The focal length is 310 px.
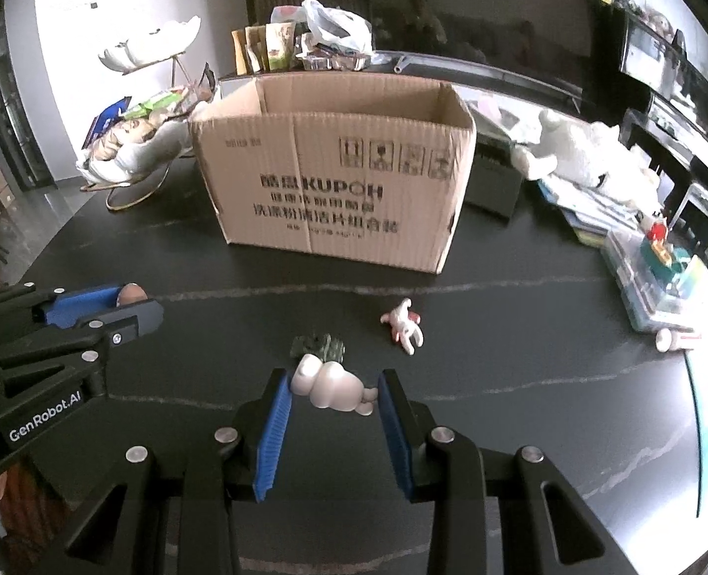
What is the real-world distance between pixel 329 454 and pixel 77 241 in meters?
0.512

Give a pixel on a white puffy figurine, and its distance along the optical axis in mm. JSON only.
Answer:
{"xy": [330, 385], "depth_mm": 110}

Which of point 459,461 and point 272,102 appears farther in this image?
point 272,102

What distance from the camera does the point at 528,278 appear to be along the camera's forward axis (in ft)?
0.955

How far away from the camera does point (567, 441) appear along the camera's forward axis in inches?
7.14

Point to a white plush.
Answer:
(584, 156)

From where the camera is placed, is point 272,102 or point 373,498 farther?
point 272,102

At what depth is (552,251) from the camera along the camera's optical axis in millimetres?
320

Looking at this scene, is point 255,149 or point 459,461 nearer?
point 459,461

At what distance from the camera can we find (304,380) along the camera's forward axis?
4.36 inches

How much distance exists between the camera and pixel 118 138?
288 millimetres

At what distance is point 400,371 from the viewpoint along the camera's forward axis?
23.0cm

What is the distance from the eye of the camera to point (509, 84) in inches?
45.27

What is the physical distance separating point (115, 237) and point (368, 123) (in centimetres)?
39.6

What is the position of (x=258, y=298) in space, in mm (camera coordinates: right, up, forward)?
(-88, -10, 274)

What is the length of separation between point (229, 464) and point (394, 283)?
0.237 m

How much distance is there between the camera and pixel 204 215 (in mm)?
360

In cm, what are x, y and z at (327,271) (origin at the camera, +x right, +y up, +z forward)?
(-2.6, 1.5, 29.5)

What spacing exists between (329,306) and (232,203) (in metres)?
0.136
